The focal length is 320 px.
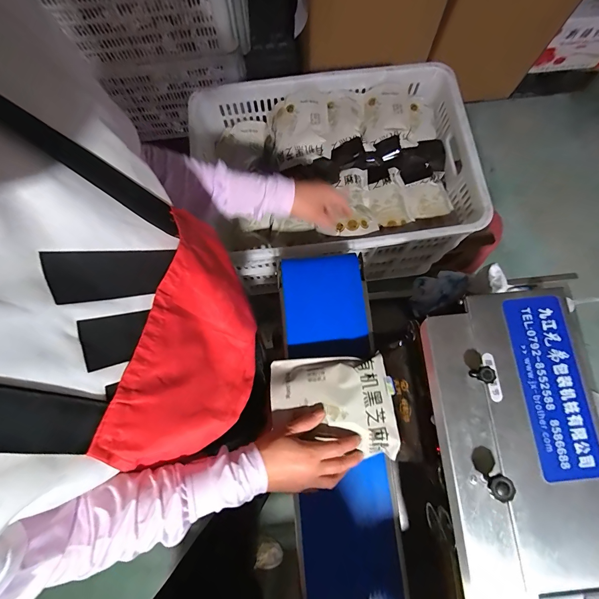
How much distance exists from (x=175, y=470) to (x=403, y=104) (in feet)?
2.802

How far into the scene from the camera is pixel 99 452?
194 millimetres

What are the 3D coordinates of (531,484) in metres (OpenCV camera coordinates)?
(0.273, 0.218, 0.375)

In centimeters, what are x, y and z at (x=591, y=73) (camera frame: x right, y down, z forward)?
(130.6, -100.9, 142.2)

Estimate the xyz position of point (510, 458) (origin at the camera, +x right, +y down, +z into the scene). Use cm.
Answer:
(25.3, 19.0, 38.2)

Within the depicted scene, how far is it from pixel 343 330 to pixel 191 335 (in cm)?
31.5

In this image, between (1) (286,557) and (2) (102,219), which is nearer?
(2) (102,219)

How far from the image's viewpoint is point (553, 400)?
1.289 feet

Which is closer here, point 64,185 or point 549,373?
point 64,185

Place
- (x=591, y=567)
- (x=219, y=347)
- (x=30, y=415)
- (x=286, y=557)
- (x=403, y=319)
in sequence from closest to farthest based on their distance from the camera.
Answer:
(x=30, y=415), (x=219, y=347), (x=591, y=567), (x=403, y=319), (x=286, y=557)

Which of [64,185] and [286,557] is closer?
[64,185]

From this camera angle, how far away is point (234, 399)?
351mm

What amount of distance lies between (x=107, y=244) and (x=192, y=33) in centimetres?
118.3

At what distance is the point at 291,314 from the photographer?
0.545 meters

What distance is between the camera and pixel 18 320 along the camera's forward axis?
165mm

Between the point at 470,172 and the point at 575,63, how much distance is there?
130.0 centimetres

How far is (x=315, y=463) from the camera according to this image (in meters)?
0.396

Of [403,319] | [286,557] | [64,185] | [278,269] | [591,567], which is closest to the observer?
[64,185]

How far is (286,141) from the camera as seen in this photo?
0.754 meters

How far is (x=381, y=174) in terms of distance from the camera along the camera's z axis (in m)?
0.722

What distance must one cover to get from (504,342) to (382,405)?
180 millimetres

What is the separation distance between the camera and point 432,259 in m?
0.831

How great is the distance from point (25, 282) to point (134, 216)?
0.082 metres
